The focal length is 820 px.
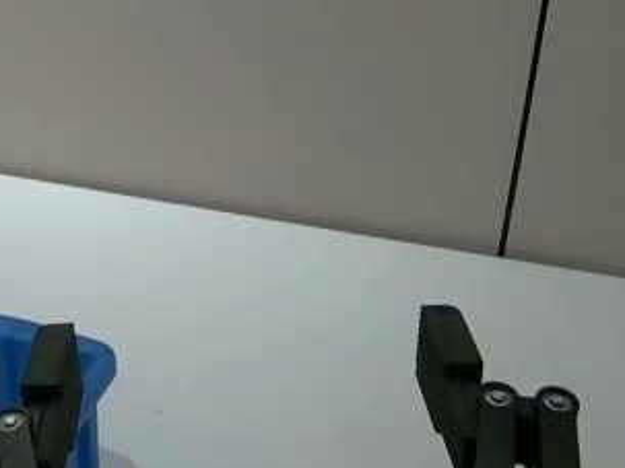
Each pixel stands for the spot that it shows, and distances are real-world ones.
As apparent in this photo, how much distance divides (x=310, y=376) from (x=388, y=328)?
0.065 metres

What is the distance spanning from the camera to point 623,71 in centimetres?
51.2

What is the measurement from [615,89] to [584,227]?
10.0 cm

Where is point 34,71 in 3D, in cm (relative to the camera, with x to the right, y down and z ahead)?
(-21.1, -12.2, 58.8)

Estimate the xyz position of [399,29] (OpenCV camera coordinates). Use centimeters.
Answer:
(5.6, -13.3, 52.7)

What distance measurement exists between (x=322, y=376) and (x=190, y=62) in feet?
0.788

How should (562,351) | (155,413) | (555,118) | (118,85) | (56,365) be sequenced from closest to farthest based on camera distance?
(56,365)
(155,413)
(562,351)
(555,118)
(118,85)

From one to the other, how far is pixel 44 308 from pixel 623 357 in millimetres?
343

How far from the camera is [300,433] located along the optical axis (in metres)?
0.428

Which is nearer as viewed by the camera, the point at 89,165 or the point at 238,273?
the point at 238,273

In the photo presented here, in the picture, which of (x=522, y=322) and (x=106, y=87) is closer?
(x=522, y=322)

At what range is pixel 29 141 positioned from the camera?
62.3 cm

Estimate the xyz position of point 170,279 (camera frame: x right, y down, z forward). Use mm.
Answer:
(-94, 29, 532)

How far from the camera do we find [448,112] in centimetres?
54.9

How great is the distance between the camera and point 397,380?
1.538ft

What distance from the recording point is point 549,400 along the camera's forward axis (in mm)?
152

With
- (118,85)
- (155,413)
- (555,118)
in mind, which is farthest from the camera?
(118,85)

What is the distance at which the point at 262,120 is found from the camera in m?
0.579

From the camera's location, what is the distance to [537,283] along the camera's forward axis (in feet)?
1.810

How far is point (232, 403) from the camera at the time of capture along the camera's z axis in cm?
44.4

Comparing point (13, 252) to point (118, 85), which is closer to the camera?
point (13, 252)

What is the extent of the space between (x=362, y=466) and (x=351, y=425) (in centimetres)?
2.8

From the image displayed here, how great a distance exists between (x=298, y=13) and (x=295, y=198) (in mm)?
141
